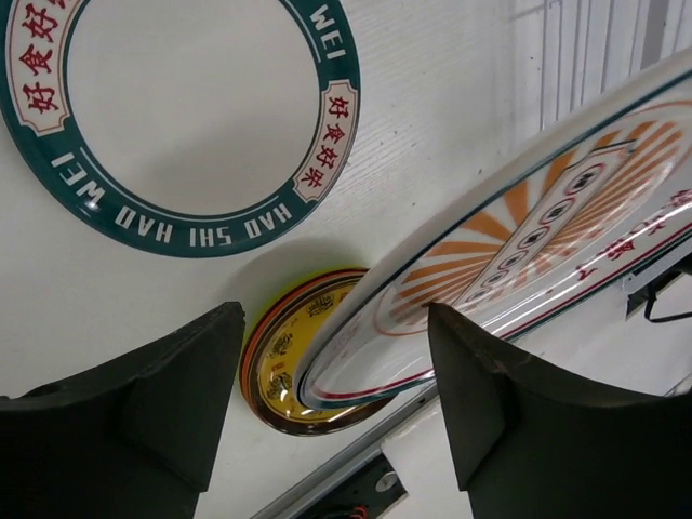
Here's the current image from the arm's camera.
The camera is separated from the spot at pixel (516, 213) by 117 mm.
The spot at pixel (300, 118) and the spot at pixel (516, 213) are 182 mm apart.
As far as I can tell, the spot at pixel (417, 307) is 142 mm from the camera.
